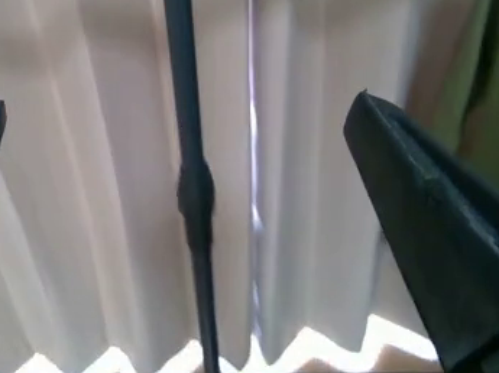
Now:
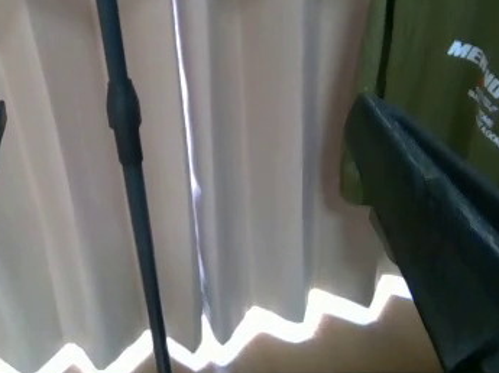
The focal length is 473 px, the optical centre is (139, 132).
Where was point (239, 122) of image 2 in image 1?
[311, 155]
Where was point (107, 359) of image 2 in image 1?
[152, 367]
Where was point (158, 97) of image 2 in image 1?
[224, 128]
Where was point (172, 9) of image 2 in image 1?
[248, 39]
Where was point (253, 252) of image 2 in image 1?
[313, 280]
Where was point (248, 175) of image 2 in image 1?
[315, 207]
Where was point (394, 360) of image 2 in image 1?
out of view
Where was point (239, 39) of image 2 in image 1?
[321, 70]
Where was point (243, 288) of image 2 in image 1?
[299, 313]
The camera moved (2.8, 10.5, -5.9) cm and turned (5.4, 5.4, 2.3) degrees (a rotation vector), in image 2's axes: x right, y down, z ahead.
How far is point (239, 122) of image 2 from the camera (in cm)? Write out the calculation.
In image 1: (311, 155)
Lens distortion: small
With the camera's turn undone = (311, 155) rotated by (-5.4, -5.4, -2.3) degrees = (265, 193)
Shift in y = 193 - 122 = 71 px
Pixels from centre = 193 - 132 = 61 px
Depth = (focal length * move down - pixels from centre * move ahead) / shift = (473 * 10.5 - 61 * (-5.9)) / 71 = (4966.5 - (-359.9)) / 71 = 5326.4 / 71 = 75.0 cm
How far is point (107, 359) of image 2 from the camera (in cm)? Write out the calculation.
In image 1: (152, 367)
Lens distortion: small
With the camera's turn undone = (152, 367) rotated by (-5.4, -5.4, -2.3) degrees = (118, 426)
Shift in y = 426 - 359 = 67 px
Pixels from centre = 426 - 132 = 294 px
Depth = (focal length * move down - pixels from centre * move ahead) / shift = (473 * 10.5 - 294 * (-5.9)) / 67 = (4966.5 - (-1734.6)) / 67 = 6701.1 / 67 = 100.0 cm
